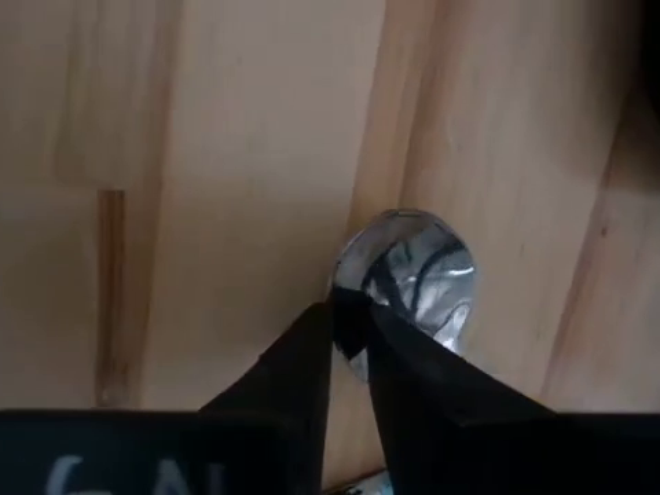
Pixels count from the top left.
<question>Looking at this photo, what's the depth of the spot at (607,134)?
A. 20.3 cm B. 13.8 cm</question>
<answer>B</answer>
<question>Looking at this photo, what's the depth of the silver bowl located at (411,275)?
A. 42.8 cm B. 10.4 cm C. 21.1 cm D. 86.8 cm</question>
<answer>B</answer>
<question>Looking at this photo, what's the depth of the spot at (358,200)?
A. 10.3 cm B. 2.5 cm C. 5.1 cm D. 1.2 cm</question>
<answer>A</answer>
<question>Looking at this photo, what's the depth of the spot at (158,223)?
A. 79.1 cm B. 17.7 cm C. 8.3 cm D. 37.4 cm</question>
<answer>C</answer>
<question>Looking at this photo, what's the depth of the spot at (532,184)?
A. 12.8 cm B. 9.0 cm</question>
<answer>A</answer>
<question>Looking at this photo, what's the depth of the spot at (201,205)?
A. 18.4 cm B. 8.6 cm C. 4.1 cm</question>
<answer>B</answer>
